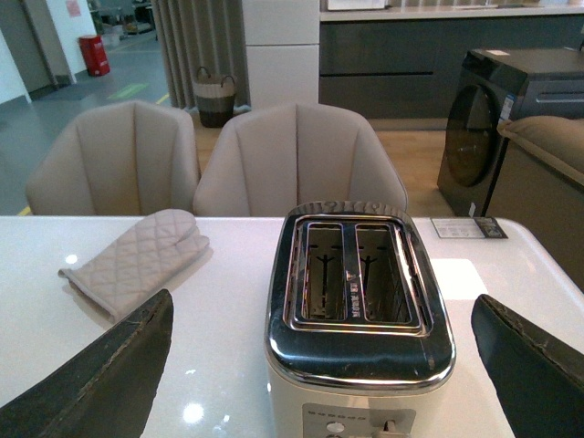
Project the fingertip-to-toaster at (359, 349) vector onto the approach axis: how long is it?
(A) 110 mm
(B) 194 mm
-> A
The toaster at (359, 349), left or right of the fingertips, and how much?
(A) left: 42 mm
(B) right: 42 mm
-> B
What vertical correction in the tool frame aligns the tool tip with the toaster at (359, 349)?
(A) down: 146 mm
(B) up: 146 mm
-> A
